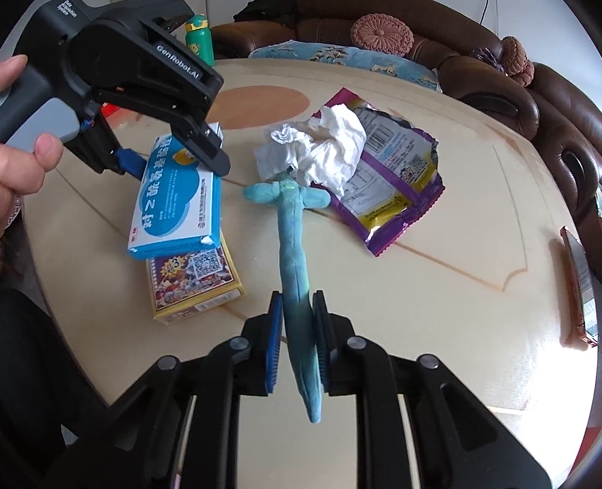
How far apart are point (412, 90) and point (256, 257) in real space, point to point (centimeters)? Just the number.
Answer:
52.8
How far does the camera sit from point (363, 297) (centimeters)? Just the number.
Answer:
14.7
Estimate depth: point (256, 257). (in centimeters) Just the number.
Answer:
16.4
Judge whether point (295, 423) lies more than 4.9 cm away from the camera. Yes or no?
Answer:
Yes.
